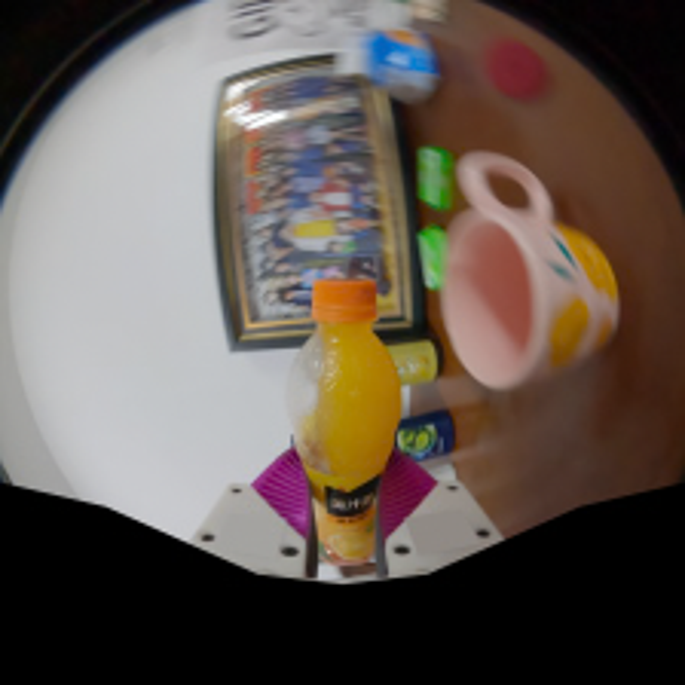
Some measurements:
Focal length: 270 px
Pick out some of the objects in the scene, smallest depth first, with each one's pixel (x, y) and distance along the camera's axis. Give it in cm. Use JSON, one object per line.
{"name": "pink mug", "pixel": [490, 273], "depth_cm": 14.6}
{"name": "green packet", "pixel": [435, 166], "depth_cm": 26.5}
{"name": "green packet", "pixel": [432, 240], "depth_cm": 32.7}
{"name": "dark blue can", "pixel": [429, 435], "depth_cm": 36.0}
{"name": "yellow can", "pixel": [414, 362], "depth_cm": 37.9}
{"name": "framed group photo", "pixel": [310, 178], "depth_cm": 38.5}

